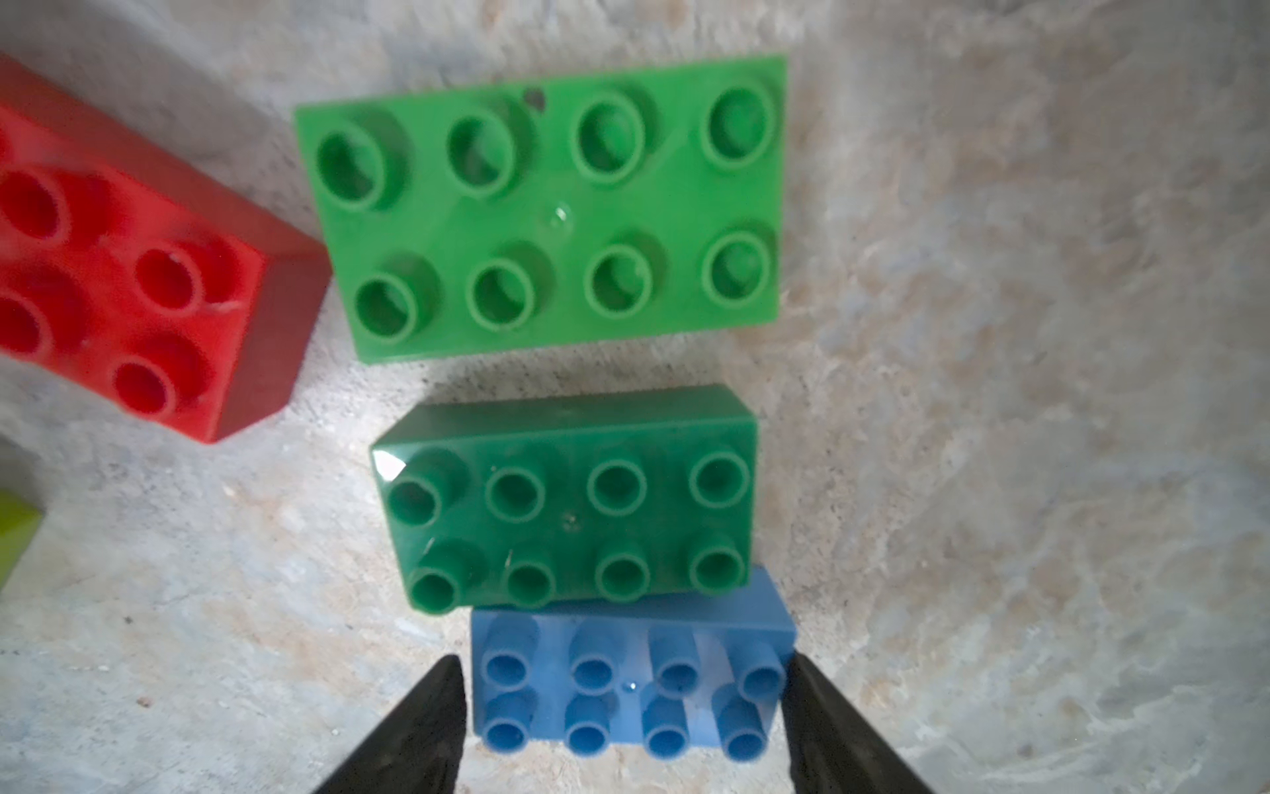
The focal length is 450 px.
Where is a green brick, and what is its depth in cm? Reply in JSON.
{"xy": [566, 497], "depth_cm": 7.5}
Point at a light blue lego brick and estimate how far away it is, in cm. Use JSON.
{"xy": [663, 671], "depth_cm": 8.2}
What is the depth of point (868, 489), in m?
0.105
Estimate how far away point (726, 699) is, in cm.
8.6
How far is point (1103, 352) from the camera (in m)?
0.097
